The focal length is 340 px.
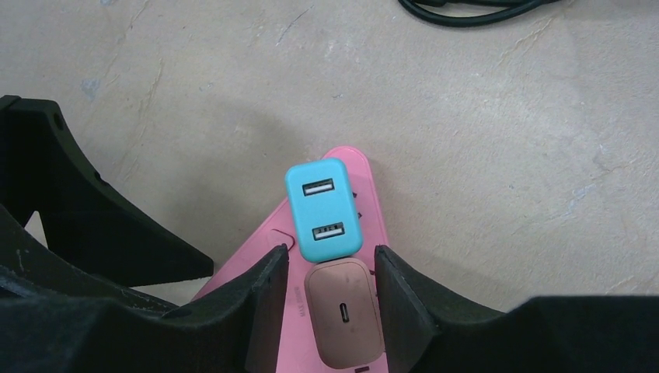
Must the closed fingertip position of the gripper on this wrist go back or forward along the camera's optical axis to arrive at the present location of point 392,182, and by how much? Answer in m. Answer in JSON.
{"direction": "forward", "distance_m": 0.058}

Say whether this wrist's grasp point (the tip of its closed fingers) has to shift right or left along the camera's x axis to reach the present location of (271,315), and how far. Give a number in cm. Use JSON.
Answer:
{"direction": "left", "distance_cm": 1.8}

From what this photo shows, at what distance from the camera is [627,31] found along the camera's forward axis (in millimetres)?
186

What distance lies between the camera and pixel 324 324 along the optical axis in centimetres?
13.4

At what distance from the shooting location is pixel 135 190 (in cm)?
23.9

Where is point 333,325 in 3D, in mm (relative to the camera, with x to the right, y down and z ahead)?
(-1, 53, 134)

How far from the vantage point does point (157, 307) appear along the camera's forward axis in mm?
139

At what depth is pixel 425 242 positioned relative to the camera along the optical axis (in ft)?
0.664

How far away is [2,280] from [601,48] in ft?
0.919

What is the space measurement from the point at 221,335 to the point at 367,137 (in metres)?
0.166

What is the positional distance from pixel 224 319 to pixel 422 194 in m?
0.159

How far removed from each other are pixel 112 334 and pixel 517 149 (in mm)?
208

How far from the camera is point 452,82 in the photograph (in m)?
0.202

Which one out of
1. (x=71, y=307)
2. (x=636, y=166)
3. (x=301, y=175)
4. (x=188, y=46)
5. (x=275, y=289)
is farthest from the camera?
(x=188, y=46)

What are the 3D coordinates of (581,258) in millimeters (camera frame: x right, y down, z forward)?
(138, 38, 187)

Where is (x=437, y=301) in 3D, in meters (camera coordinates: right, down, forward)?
(0.025, 0.027, 0.081)

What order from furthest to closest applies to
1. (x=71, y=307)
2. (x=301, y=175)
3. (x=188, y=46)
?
(x=188, y=46)
(x=301, y=175)
(x=71, y=307)

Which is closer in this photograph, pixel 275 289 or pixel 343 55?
pixel 275 289

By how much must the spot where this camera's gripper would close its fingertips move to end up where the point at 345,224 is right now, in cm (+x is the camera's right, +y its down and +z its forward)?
(0.6, -1.3, -1.7)

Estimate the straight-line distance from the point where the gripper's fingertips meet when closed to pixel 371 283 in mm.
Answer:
24

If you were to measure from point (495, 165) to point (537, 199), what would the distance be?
0.030 metres

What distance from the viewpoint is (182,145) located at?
0.765ft

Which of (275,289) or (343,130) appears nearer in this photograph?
(275,289)

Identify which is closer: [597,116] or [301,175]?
[301,175]

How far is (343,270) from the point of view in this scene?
0.441 feet

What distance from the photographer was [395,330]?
95mm

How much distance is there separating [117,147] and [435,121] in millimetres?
222
